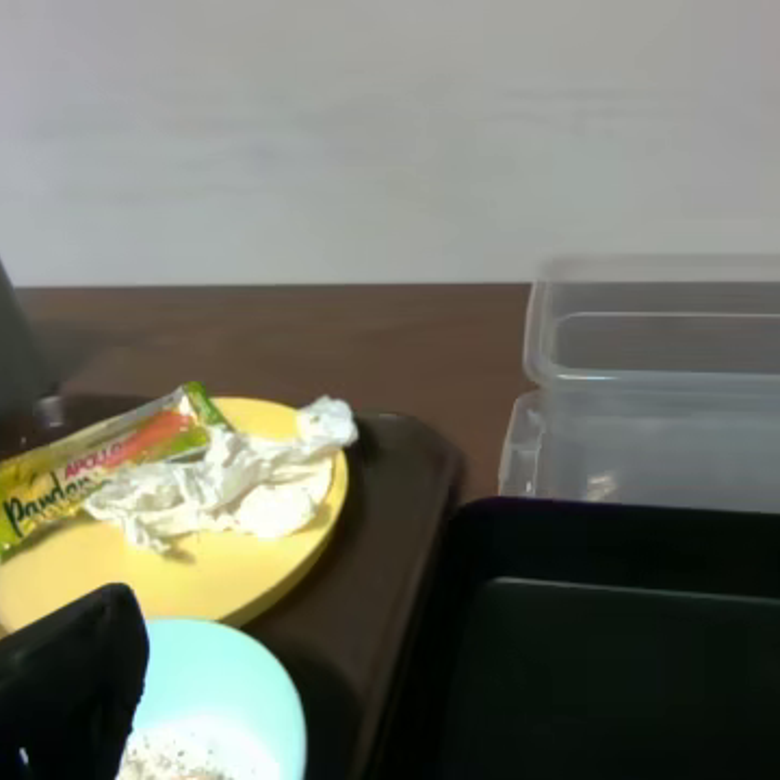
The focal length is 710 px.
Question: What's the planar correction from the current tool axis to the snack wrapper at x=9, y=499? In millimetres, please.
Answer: 230 millimetres left and 121 millimetres down

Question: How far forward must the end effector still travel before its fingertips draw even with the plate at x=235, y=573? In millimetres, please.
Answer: About 186 millimetres

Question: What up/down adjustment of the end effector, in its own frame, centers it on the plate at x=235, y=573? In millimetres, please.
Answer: 141 millimetres down

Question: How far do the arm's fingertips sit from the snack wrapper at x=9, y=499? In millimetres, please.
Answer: About 337 millimetres

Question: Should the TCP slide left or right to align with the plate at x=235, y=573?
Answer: Left

